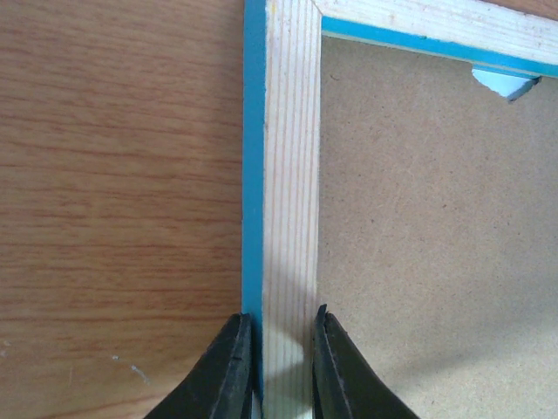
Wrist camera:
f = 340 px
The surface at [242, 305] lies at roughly 97 mm from the camera.
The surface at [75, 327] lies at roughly 85 mm from the camera.
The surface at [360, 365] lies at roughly 62 mm from the camera.
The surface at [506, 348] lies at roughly 124 mm from the camera.
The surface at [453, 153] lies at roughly 114 mm from the camera.
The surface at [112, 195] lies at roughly 87 mm from the camera.
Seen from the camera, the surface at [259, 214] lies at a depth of 84 mm.
